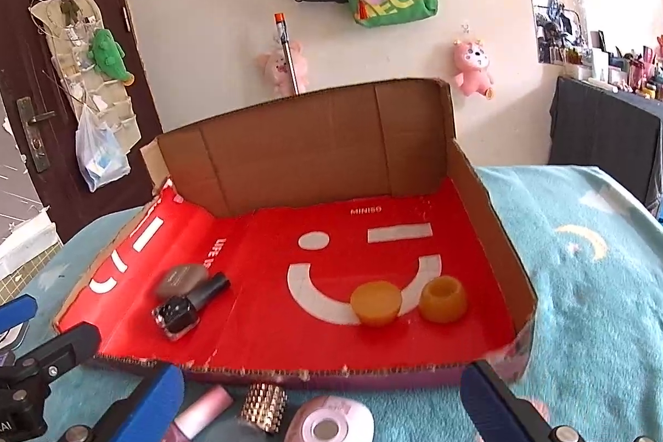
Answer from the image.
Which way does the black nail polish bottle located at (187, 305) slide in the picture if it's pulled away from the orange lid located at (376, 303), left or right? left
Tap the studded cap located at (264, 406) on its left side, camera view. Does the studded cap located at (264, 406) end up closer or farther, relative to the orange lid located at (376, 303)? closer
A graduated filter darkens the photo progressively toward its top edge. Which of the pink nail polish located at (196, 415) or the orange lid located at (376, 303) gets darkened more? the orange lid
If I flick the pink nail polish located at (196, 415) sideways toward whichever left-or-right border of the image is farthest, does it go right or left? right
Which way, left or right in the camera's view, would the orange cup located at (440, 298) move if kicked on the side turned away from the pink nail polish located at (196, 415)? left
